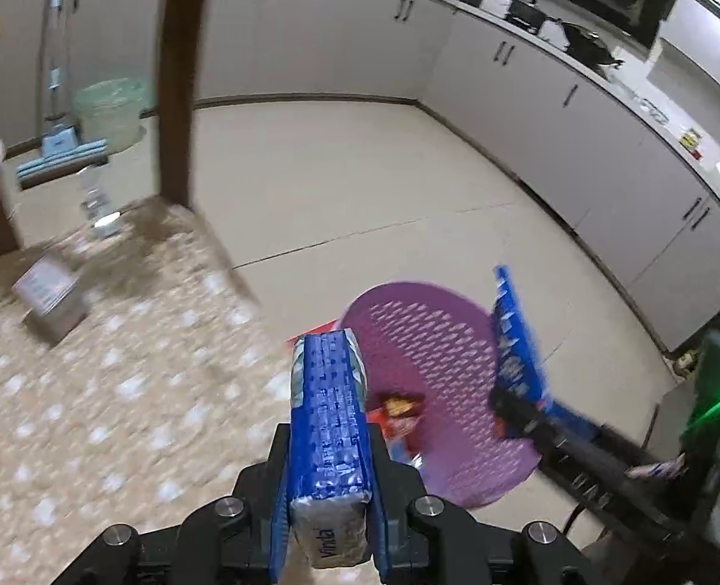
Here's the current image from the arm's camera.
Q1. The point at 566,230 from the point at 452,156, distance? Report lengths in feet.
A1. roughly 2.3 feet

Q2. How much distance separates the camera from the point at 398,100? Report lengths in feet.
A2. roughly 6.7 feet

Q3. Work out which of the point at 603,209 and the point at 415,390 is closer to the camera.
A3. the point at 415,390

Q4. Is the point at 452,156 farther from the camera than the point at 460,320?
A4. yes

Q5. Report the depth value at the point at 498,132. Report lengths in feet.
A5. roughly 5.9 feet

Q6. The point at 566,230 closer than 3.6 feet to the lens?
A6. no

